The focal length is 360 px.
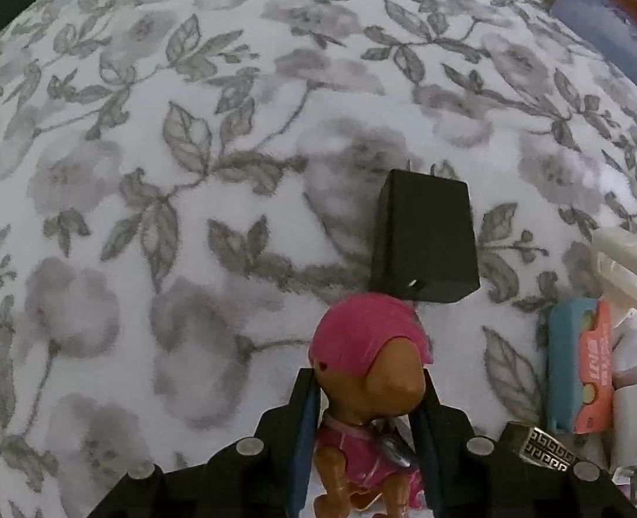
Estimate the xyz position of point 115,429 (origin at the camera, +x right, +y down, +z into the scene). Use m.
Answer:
(-0.095, 0.074, 0.131)

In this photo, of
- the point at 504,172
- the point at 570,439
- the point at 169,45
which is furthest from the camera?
the point at 169,45

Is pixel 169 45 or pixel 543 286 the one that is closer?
pixel 543 286

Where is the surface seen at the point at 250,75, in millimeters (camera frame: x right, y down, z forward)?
(-43, -111, 197)

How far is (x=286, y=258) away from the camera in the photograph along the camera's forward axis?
0.162 metres

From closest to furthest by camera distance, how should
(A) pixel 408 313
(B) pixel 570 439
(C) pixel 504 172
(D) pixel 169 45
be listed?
1. (A) pixel 408 313
2. (B) pixel 570 439
3. (C) pixel 504 172
4. (D) pixel 169 45

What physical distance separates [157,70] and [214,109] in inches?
2.52

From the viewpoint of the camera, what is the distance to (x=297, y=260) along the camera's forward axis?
0.161 meters

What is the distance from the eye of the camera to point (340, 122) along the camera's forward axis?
187mm

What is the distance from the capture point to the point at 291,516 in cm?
6.5

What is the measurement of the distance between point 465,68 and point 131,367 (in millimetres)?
273

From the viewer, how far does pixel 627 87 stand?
0.815 feet

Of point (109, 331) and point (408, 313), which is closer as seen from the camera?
point (408, 313)

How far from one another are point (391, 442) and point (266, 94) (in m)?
0.185

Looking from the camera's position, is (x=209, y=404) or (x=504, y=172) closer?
(x=209, y=404)

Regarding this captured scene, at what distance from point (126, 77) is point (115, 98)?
19mm

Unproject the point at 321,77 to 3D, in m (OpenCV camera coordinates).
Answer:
(-0.001, -0.110, 0.198)

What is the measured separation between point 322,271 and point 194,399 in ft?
0.263

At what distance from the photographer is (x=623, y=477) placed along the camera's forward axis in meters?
0.101

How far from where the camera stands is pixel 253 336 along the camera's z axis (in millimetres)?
149

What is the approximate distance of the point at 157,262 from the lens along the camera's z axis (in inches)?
6.19

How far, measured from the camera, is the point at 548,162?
0.625ft

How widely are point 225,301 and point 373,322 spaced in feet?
0.257
